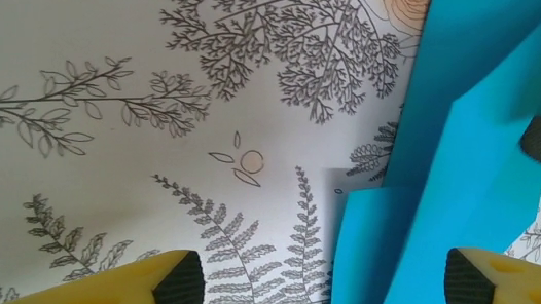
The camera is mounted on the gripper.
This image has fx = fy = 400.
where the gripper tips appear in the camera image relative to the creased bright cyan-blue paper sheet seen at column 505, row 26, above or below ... below
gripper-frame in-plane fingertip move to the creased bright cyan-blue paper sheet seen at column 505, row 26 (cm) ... 7.3 right / 3.6 up
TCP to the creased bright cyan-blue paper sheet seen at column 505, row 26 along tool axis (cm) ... 9.0
